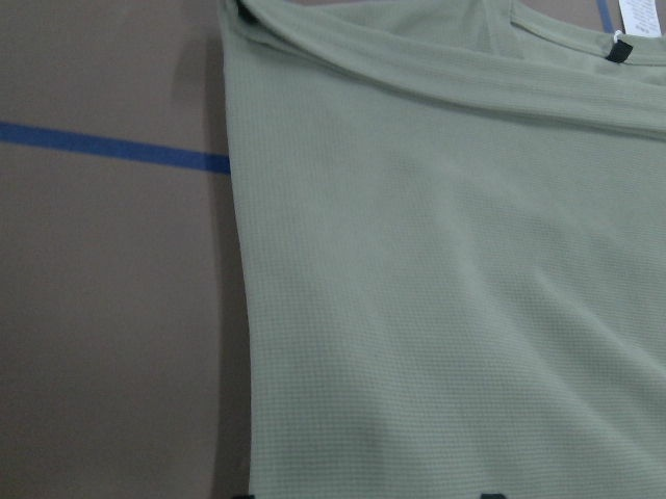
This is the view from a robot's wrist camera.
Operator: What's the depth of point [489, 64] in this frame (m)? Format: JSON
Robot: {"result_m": 0.305}
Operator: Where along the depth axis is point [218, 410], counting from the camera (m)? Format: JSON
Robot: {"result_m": 0.195}
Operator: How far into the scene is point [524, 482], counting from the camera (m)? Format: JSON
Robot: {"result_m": 0.221}
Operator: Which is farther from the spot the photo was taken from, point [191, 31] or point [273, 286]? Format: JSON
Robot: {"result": "point [191, 31]"}
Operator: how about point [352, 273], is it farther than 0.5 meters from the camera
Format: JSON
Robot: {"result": false}
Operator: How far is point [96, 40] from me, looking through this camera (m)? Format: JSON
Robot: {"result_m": 0.233}
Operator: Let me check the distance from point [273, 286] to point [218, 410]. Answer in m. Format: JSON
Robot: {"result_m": 0.055}
